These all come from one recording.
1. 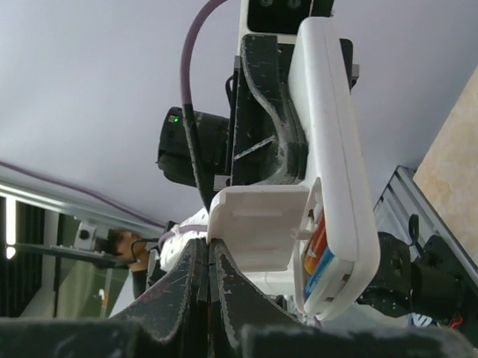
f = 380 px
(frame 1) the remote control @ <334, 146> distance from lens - 0.133m.
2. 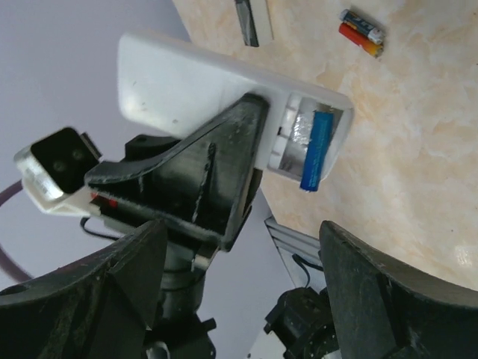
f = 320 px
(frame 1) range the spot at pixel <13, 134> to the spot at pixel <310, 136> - 0.805m.
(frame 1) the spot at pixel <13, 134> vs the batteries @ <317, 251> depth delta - 0.643m.
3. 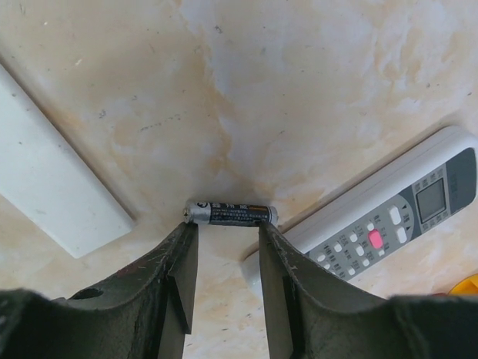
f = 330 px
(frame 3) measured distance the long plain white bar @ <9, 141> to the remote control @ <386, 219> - 0.163m.
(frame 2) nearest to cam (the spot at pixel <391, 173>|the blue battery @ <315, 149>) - The blue battery @ <315, 149>.
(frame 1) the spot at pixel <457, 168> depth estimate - 0.575m.
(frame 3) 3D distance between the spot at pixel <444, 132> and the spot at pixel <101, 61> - 0.159m.
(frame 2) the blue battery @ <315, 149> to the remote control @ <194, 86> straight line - 0.072m.
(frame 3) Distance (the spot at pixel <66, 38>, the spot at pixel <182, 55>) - 0.034m.
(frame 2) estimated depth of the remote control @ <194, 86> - 0.173m.
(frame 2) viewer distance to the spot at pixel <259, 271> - 0.747m.
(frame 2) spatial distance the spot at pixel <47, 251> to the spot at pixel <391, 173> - 0.584m.
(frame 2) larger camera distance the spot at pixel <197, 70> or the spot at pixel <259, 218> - The spot at pixel <259, 218>.
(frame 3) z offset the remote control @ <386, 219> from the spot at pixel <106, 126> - 0.056m.
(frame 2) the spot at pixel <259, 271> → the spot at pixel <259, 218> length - 0.122m.
